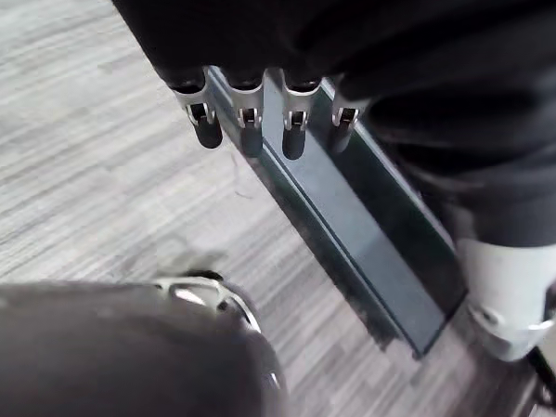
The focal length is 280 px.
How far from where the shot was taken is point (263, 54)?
79 millimetres

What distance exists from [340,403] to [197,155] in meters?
0.624

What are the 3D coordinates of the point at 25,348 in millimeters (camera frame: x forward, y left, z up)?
(150, 136, -76)

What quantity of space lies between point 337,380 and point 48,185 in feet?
2.294

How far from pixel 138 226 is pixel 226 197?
7.40 inches

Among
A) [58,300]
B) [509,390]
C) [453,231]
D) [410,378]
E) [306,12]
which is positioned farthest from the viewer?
[509,390]

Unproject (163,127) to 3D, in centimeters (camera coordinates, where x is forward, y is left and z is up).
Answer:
(62.4, 24.7, 17.5)

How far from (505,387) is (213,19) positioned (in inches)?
41.15

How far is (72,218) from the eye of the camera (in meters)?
0.537

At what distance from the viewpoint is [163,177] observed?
60.3cm

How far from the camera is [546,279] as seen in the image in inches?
3.18

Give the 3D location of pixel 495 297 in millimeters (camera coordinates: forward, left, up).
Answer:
(92, -73, -30)

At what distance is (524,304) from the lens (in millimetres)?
88

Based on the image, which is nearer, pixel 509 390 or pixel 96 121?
pixel 96 121

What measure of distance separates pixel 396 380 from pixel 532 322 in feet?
2.235

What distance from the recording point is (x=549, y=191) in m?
0.064

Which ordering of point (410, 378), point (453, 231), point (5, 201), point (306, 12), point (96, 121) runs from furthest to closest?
point (410, 378)
point (96, 121)
point (5, 201)
point (453, 231)
point (306, 12)

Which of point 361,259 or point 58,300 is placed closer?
point 58,300

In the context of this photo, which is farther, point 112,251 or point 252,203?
point 252,203

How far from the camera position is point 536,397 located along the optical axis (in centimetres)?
75.0

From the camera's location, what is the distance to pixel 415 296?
22.26 inches

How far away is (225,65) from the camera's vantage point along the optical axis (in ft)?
0.276

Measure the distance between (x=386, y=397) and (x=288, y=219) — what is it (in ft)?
1.519
